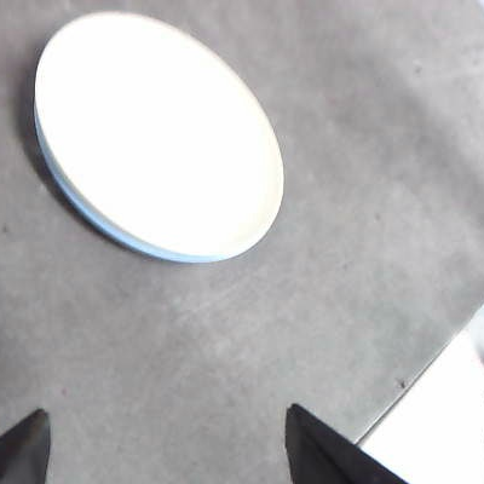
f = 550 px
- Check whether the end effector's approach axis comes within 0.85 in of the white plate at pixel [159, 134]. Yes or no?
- no
